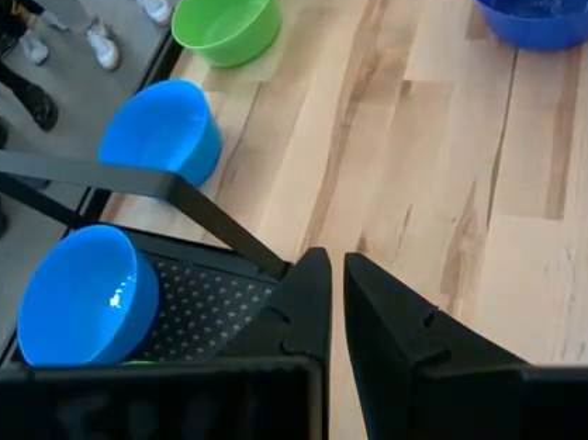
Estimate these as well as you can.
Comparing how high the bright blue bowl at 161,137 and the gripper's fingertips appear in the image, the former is higher.
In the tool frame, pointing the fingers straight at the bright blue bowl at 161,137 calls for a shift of 15 cm left and 5 cm down.
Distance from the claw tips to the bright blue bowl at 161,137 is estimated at 40 cm.
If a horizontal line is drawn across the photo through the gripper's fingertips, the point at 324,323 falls below it.
